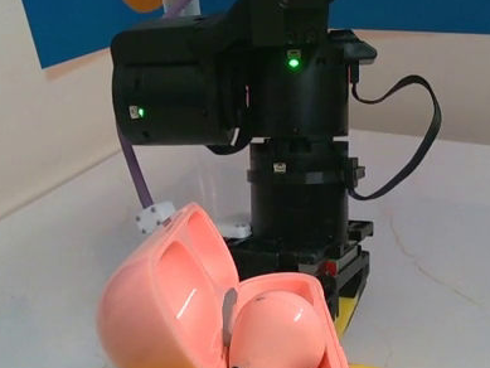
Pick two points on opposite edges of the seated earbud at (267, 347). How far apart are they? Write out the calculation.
Real size ≈ 1.5 cm
Edges: (229, 347), (325, 347)
Size in the image = 325 - 229 = 96 px
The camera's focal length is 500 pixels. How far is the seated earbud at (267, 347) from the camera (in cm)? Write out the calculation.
Depth = focal length * real size / size in the image = 500 * 1.5 / 96 = 7.8 cm
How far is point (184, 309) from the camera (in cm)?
7.3
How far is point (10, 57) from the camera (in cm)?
55.5
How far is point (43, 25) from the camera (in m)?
0.587
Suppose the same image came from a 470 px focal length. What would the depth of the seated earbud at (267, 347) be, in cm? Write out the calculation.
Depth = focal length * real size / size in the image = 470 * 1.5 / 96 = 7.3 cm
